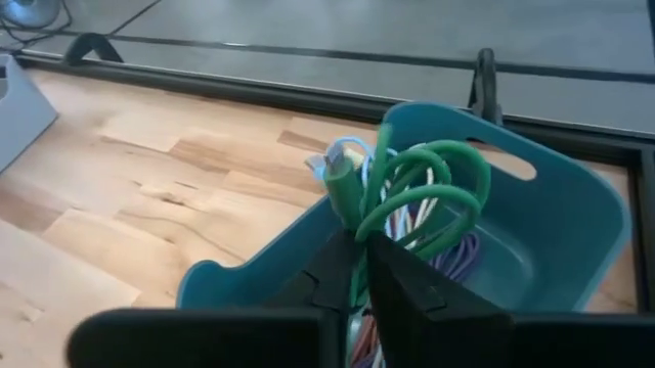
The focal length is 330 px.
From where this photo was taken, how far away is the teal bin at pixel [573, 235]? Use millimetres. Maybe 172 millimeters.
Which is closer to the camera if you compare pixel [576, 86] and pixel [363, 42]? Pixel [576, 86] is nearer the lens.
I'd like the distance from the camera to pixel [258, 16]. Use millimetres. Roughly 2647 millimeters from the viewpoint.
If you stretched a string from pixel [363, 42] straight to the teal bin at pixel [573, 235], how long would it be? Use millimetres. approx 2100 millimeters
